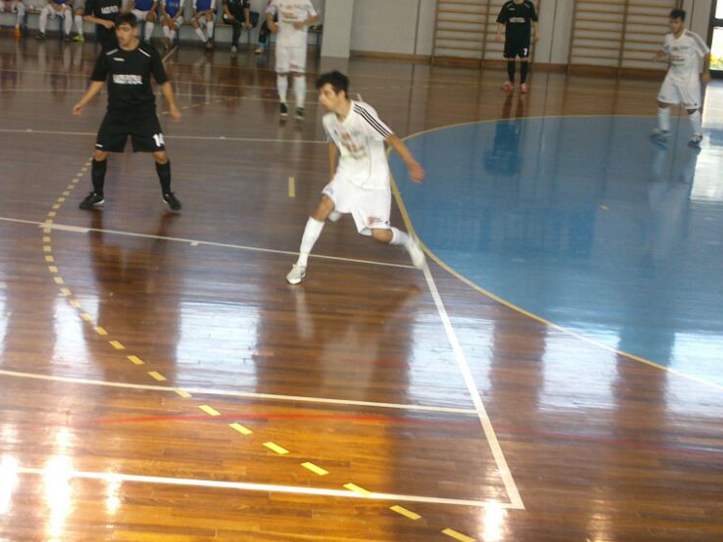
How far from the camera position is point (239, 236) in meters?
10.5

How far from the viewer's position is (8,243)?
379 inches

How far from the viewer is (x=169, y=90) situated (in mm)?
10623

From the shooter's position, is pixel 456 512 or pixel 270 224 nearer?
pixel 456 512

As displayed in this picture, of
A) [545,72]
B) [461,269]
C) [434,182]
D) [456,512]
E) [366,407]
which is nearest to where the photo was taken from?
[456,512]

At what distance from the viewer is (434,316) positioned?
8.83 m

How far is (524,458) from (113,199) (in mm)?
6018

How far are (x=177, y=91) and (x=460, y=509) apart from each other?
1367cm

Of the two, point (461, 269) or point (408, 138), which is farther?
point (408, 138)

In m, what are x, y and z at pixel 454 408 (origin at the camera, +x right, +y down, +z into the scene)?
(0.53, 0.79, 7.16)

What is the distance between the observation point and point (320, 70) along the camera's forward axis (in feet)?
75.1

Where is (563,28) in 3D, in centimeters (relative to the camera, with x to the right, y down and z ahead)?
(418, -504, 2558)

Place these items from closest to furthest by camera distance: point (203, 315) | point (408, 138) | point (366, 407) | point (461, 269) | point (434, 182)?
point (366, 407), point (203, 315), point (461, 269), point (434, 182), point (408, 138)

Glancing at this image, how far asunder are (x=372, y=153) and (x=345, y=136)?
0.24 meters

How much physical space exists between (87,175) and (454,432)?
6639mm

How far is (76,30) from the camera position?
24806 millimetres

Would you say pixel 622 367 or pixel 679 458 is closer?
pixel 679 458

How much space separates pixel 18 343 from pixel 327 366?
76.2 inches

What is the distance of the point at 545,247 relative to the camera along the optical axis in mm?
11005

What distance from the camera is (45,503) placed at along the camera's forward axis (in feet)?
18.2

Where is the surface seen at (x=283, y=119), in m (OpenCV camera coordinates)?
(-1.08, -2.10, 16.76)

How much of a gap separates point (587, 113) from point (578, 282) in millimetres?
10032

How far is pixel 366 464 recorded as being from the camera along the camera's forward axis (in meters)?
6.29
